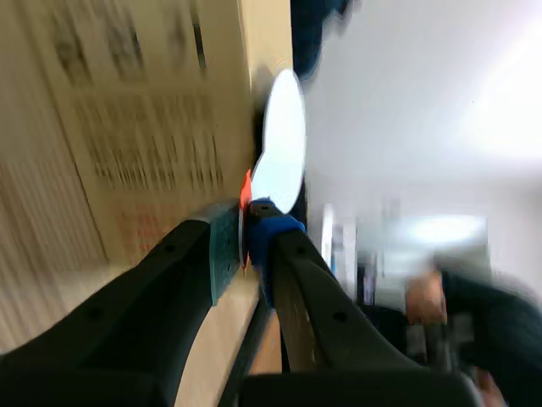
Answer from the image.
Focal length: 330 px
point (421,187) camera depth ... 219 cm
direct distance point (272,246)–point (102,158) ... 11 cm
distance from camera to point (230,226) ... 11 cm
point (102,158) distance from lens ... 17 cm
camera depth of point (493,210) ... 225 cm
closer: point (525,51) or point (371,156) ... point (525,51)
